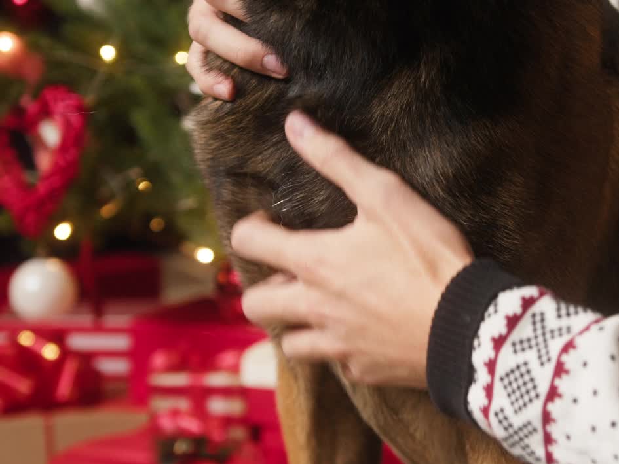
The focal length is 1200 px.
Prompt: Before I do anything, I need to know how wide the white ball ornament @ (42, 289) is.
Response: 7.3 centimeters

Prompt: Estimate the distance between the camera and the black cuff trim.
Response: 68.8 centimeters

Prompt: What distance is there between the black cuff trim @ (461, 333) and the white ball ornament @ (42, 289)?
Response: 70.6 centimeters

